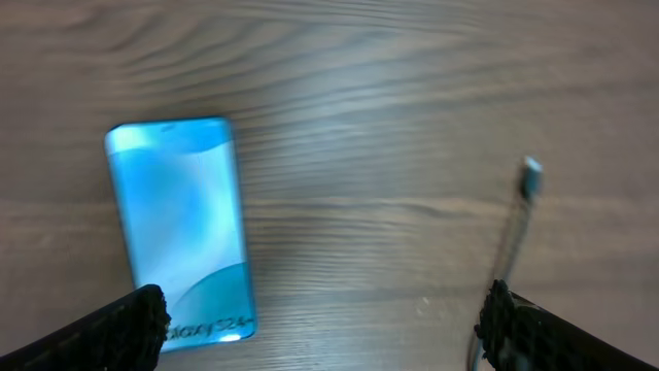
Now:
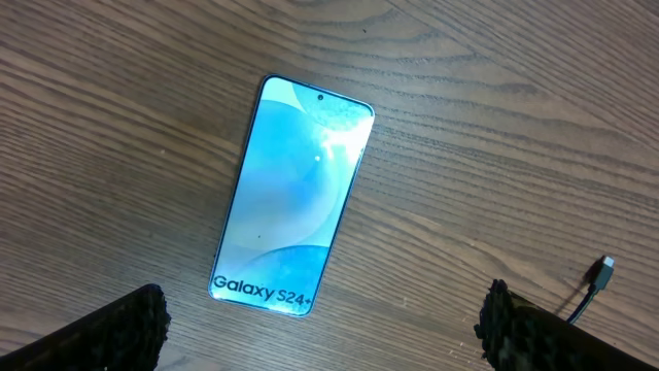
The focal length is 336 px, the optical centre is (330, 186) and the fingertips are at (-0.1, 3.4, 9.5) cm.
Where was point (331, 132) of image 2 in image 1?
[194, 156]
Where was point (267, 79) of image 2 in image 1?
[107, 134]
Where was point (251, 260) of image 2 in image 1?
[177, 303]
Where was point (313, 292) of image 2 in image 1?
[249, 310]
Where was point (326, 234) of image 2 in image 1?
[234, 251]
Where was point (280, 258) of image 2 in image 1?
[203, 290]
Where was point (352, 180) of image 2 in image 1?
[235, 192]
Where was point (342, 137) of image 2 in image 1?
[207, 156]
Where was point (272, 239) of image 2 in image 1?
[186, 277]
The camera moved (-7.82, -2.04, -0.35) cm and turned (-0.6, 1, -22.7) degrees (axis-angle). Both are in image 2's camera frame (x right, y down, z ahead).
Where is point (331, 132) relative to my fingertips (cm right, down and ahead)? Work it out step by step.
Same point in image 1: (194, 156)
Lens distortion: small
With the camera's turn undone = (194, 156) rotated by (0.6, -1, 22.7) degrees = (210, 101)
Disparity in x = 210 - 331 = -121 px
Pixels from centre = 210 - 330 = -120 px
Depth = (focal length * move right - pixels from centre * move ahead) / disparity = (336 * (-7.82) - (-120) * (-0.35)) / (-121) = (-2627.52 - 42) / (-121) = -2669.52 / (-121) = 22.1 cm
Right of the camera = (x - centre x) * depth / focal length = (331 - 330) * 22.1 / 336 = 0.1 cm
Down from the camera = (y - centre y) * depth / focal length = (132 - 186) * 22.1 / 336 = -3.6 cm
From the fingertips = (right, down, depth) - fingertips = (0.1, -3.6, 22.1) - (-0.1, 3.4, 9.5) = (0.2, -7.0, 12.6) cm
Between the fingers? no
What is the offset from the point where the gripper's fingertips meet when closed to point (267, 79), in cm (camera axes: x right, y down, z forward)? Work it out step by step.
Same point in image 1: (107, 134)
Lens distortion: small
With the camera's turn undone = (107, 134) rotated by (0.6, -1, 22.7) degrees = (137, 45)
Disparity in x = 137 - 267 = -130 px
Pixels from centre = 137 - 330 = -193 px
Depth = (focal length * move right - pixels from centre * move ahead) / disparity = (336 * (-7.82) - (-193) * (-0.35)) / (-130) = (-2627.52 - 67.55) / (-130) = -2695.07 / (-130) = 20.7 cm
Right of the camera = (x - centre x) * depth / focal length = (267 - 330) * 20.7 / 336 = -3.9 cm
Down from the camera = (y - centre y) * depth / focal length = (79 - 186) * 20.7 / 336 = -6.6 cm
From the fingertips = (right, down, depth) - fingertips = (-3.9, -6.6, 20.7) - (-0.1, 3.4, 9.5) = (-3.8, -10.0, 11.2) cm
Between the fingers? no
